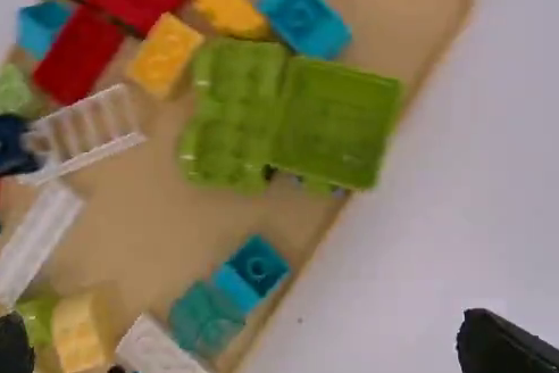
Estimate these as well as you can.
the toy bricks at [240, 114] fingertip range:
19.5 cm.
